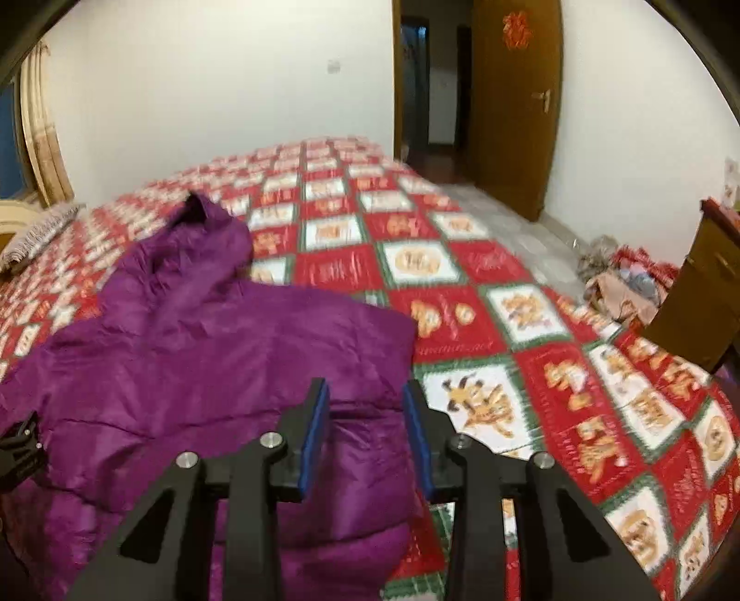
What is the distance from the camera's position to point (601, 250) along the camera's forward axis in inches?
44.13

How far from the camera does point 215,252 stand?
0.32 m

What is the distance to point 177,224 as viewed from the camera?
331 millimetres

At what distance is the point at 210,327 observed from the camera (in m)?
0.22

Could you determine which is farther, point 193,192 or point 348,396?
point 193,192

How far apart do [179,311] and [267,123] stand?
1.90 meters

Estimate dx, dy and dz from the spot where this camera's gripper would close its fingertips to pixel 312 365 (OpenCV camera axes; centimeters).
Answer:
(-3.5, -0.3, 6.0)

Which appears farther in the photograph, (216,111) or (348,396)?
(216,111)

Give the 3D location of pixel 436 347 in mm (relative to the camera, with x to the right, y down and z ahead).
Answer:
(62, 26, 229)

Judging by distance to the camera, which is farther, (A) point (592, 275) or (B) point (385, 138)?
(B) point (385, 138)

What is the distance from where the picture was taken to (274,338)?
8.36 inches

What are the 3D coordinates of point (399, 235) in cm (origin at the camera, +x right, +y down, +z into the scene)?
(5.1, -10.6, 36.4)

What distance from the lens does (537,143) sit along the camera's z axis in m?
1.39

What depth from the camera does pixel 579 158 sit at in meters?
1.17

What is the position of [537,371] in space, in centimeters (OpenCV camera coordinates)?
(14.8, 4.7, 20.2)

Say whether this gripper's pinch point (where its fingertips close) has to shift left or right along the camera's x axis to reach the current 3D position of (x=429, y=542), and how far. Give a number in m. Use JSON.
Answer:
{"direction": "right", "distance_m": 0.038}

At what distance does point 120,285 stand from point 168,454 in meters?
0.26

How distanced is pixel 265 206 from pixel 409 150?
3307 mm

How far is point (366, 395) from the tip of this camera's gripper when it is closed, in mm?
42

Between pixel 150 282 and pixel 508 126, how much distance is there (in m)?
2.34

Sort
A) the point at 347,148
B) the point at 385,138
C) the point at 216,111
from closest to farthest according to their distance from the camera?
1. the point at 347,148
2. the point at 216,111
3. the point at 385,138

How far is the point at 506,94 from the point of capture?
4.658 ft

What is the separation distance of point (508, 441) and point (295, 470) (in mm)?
161

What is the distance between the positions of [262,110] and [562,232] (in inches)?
86.34

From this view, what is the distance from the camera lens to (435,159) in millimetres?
3176

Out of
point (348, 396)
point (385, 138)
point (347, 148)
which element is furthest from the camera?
point (385, 138)

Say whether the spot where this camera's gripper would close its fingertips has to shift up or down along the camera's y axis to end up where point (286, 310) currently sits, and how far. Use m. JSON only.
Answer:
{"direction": "up", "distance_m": 0.041}
